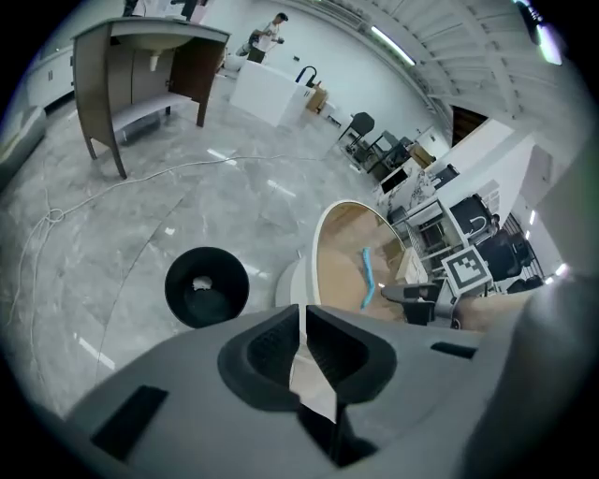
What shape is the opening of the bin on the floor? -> The opening of the bin is round.
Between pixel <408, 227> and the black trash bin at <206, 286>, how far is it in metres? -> 2.03 metres
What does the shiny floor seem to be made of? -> The floor seems to be made of polished stone or tile.
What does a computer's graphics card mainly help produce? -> Images on the screen
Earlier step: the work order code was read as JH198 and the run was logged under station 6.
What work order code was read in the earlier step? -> The work order code was JH198.
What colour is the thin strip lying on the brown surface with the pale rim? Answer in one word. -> Blue
